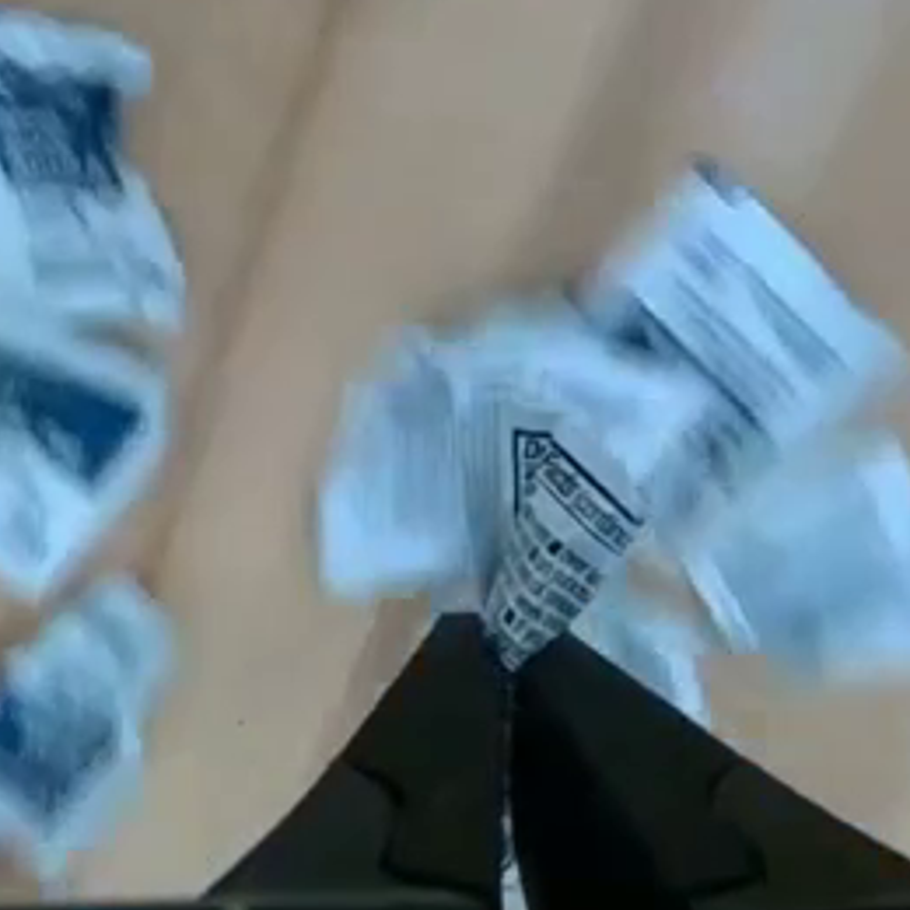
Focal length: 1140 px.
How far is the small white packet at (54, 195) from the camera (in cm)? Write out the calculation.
Physical size ≈ 4.5 cm
Endpoints: (25, 16), (74, 317)
Size in pixels = sqrt((74 - 25)^2 + (317 - 16)^2) = 305 px
Depth = focal length * physical size / size in pixels = 1140 * 4.5 / 305 = 16.8 cm
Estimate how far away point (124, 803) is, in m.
0.215
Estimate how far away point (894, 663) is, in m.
0.236
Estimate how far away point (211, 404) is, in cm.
19.1
